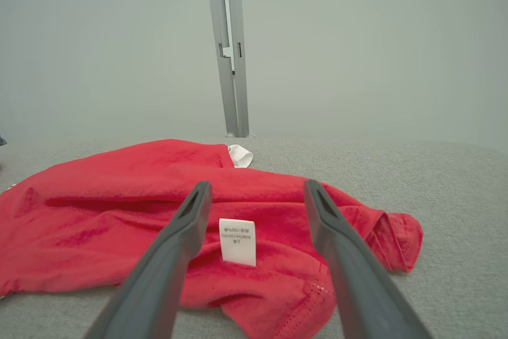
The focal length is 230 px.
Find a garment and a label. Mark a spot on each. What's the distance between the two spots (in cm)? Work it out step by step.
Garment: pixel (61, 236), depth ≈ 21.9 cm
Label: pixel (237, 230), depth ≈ 15.9 cm
Offset in the image plane ≈ 17.4 cm
Depth offset = 21.9 − 15.9 = 6.0 cm
Distance = √(offset in the image plane² + depth offset²) = √(17.4² + 6.0²) = 18.4 cm
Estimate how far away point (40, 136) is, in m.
0.886
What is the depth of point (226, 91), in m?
0.685
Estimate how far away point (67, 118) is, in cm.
82.1
